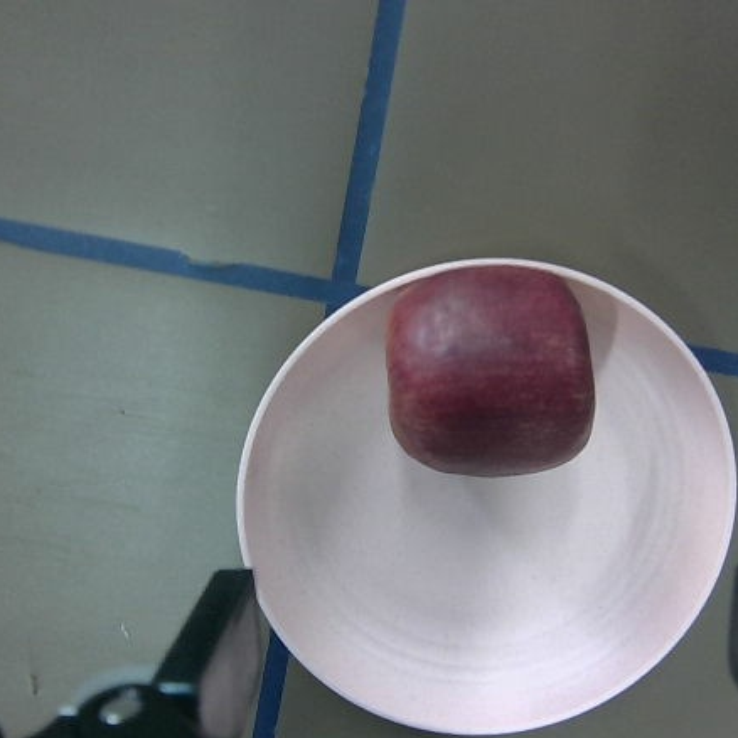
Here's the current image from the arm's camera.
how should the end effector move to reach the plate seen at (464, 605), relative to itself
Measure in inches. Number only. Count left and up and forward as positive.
+0.1, -3.4, +6.7
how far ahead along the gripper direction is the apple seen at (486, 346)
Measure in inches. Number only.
4.0
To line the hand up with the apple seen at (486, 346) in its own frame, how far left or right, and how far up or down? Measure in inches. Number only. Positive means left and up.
-0.1, +1.4
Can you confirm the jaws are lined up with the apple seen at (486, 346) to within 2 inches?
Yep
